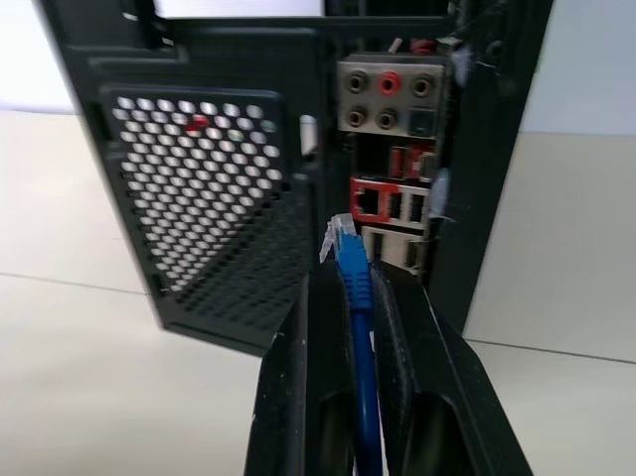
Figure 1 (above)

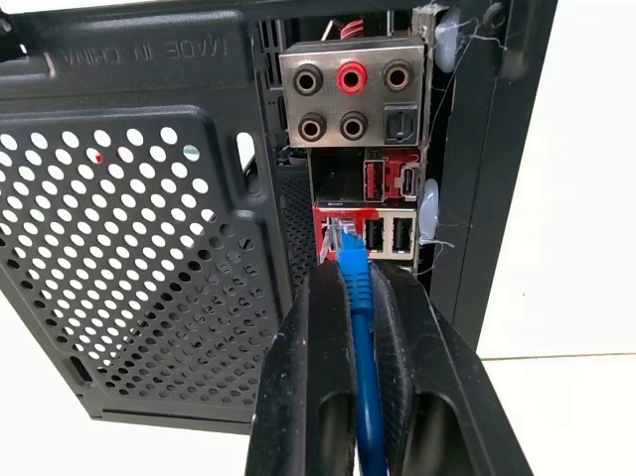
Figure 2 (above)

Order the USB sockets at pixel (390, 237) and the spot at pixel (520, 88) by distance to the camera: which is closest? spot at pixel (520, 88)
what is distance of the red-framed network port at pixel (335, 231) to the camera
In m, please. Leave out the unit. 0.126
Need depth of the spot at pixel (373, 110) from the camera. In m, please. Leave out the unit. 0.104
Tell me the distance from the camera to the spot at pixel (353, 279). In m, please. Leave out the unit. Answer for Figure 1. 0.091
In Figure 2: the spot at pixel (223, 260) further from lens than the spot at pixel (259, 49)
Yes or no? yes
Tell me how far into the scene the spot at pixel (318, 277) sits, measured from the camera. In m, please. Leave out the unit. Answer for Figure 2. 0.083
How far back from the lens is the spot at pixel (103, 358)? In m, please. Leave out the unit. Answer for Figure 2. 0.180
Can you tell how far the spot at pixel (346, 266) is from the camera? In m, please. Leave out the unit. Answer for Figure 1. 0.094
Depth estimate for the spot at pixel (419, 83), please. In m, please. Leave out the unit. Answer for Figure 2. 0.097
